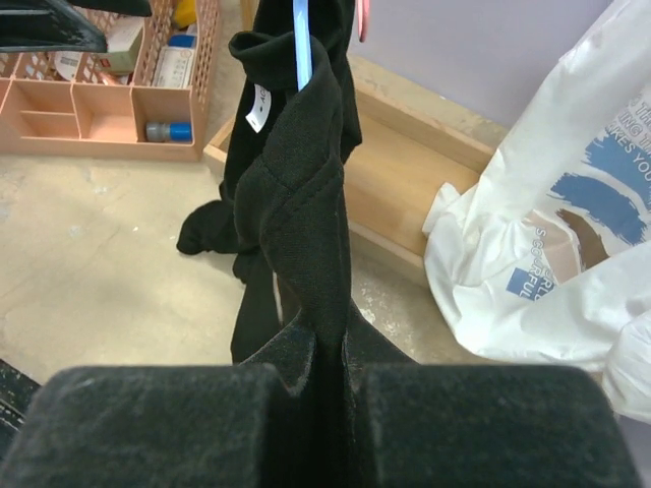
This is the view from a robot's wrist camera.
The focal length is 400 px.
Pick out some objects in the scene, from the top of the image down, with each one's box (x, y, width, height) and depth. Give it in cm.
- white plastic bag: [423, 0, 228, 370], 51.9 cm
- small white box: [153, 46, 42, 42], 63.4 cm
- wooden tray: [204, 80, 290, 205], 63.2 cm

